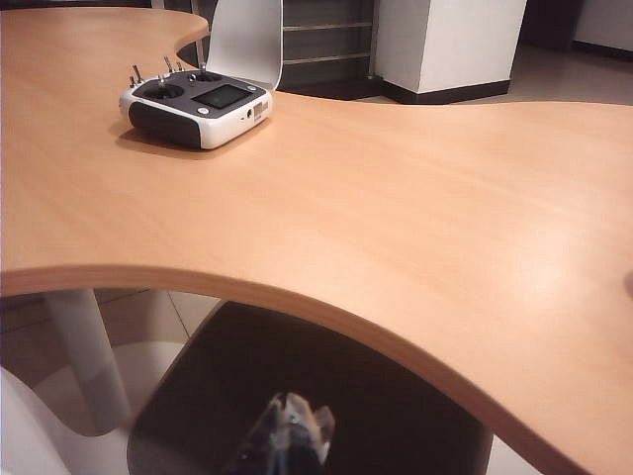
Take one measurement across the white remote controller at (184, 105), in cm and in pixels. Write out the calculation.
Physical size: about 16.9 cm
Opposite edges: (127, 91), (257, 123)
Size in pixels = sqrt((257 - 127)^2 + (123 - 91)^2) = 134 px
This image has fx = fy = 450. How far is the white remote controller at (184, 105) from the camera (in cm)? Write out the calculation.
Distance from the camera = focal length * physical size / size in pixels = 450 * 16.9 / 134 = 56.8 cm
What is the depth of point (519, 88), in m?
3.915
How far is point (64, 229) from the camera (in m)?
0.403
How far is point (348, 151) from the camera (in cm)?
57.2
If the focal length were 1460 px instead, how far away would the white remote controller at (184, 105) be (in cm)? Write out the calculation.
Distance from the camera = focal length * physical size / size in pixels = 1460 * 16.9 / 134 = 184.1 cm
